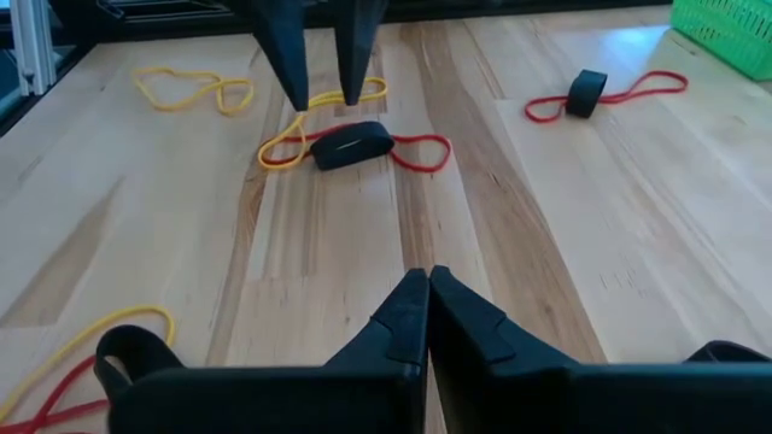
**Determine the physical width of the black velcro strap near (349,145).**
Just about 2.6 cm.

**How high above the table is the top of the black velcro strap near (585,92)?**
Its top is 2.1 cm up.

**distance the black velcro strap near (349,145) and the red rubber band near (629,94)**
Around 23.9 cm, point to point.

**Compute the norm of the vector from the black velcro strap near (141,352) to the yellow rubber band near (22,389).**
Close to 5.9 cm.

